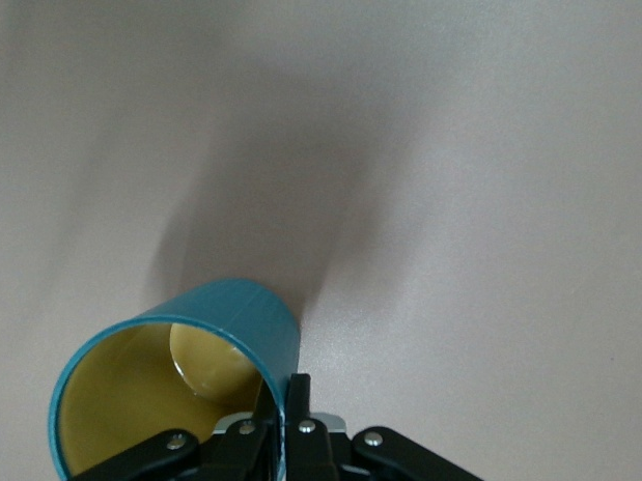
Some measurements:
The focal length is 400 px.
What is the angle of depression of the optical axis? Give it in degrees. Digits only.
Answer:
85
